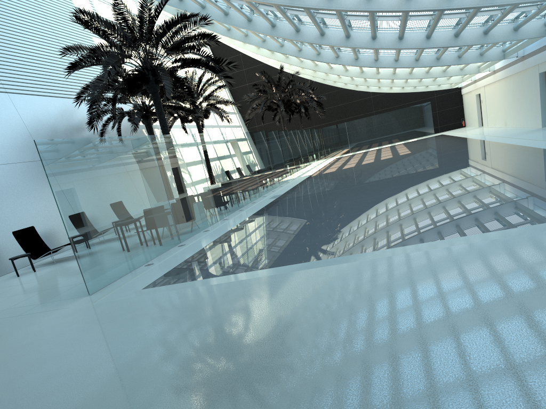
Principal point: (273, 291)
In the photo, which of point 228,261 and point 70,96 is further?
point 70,96

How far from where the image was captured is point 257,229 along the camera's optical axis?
11.2 m

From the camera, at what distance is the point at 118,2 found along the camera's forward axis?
12294 mm

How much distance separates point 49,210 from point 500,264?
50.9 ft

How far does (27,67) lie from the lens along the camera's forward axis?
17931 mm

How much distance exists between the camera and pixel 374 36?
16.6 metres

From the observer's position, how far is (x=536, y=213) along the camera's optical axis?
264 inches

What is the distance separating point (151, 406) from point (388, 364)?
1.83 metres

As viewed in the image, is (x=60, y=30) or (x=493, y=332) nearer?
(x=493, y=332)

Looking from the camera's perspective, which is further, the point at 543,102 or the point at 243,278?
the point at 543,102

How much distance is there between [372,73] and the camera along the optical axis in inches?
1115

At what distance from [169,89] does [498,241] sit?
10030 millimetres

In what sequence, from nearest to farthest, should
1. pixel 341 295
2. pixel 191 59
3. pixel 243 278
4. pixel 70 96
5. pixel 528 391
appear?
pixel 528 391, pixel 341 295, pixel 243 278, pixel 191 59, pixel 70 96

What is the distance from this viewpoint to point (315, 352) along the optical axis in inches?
151

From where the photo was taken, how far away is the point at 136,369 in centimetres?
438

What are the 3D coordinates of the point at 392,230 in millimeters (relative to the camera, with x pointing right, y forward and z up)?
(1999, 7762, 1004)

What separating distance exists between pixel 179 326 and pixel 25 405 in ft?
5.73

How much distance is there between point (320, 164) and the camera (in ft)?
113

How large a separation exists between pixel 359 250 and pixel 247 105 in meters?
39.6

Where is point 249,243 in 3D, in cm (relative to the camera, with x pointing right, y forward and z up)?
(-49, 969, 99)

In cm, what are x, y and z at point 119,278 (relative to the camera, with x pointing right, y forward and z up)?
(-296, 897, 24)

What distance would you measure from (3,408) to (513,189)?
29.2 feet

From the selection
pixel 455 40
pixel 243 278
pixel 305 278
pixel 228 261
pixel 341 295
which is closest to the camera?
pixel 341 295
